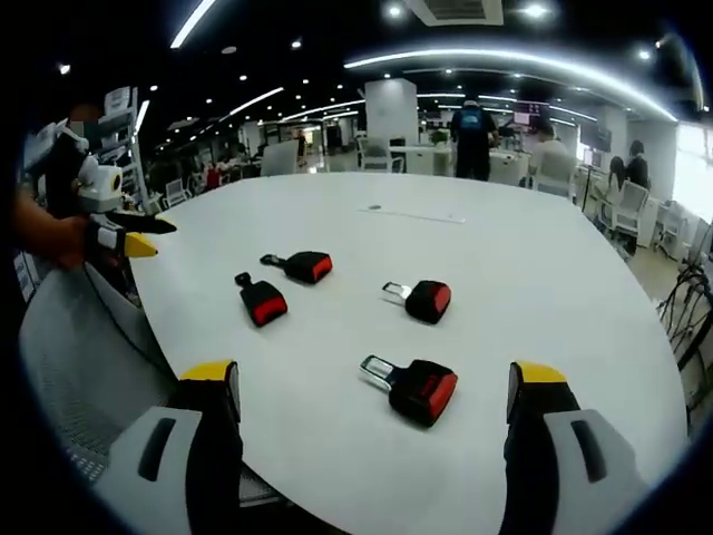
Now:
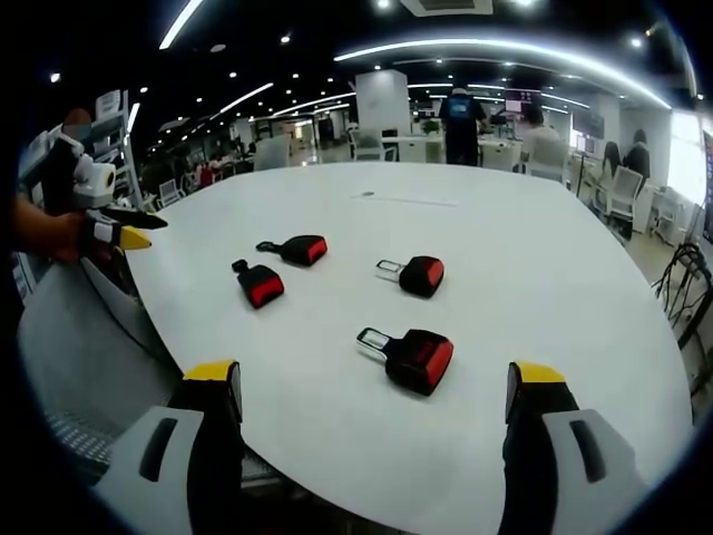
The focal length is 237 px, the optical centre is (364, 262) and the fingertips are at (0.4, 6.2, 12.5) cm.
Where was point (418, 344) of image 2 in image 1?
[423, 378]
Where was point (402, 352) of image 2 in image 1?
[407, 385]
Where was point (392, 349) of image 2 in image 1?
[396, 379]
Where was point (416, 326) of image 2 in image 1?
[420, 355]
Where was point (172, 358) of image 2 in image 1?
[170, 368]
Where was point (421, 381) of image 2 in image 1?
[424, 413]
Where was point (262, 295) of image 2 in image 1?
[265, 314]
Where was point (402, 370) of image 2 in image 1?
[405, 402]
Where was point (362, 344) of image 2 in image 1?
[366, 372]
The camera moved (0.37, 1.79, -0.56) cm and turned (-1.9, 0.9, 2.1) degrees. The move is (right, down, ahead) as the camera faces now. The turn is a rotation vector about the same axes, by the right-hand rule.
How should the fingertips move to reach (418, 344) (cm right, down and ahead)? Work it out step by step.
In image 1: (423, 378)
Lens distortion: too large to triangulate
Depth by eye ≈ 18.9 cm
Right of the camera ≈ 4.6 cm
Down from the camera ≈ 7.0 cm
From the fingertips = (right, down, depth) - fingertips = (4.6, 7.0, 18.9) - (0.4, 6.2, 12.5) = (4.2, 0.8, 6.4) cm
Between the fingers? no
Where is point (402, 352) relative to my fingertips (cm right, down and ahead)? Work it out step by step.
In image 1: (407, 385)
Lens distortion: too large to triangulate
Depth by eye ≈ 18.7 cm
Right of the camera ≈ 3.2 cm
Down from the camera ≈ 7.6 cm
From the fingertips = (right, down, depth) - fingertips = (3.2, 7.6, 18.7) - (0.4, 6.2, 12.5) = (2.8, 1.4, 6.2) cm
Between the fingers? no
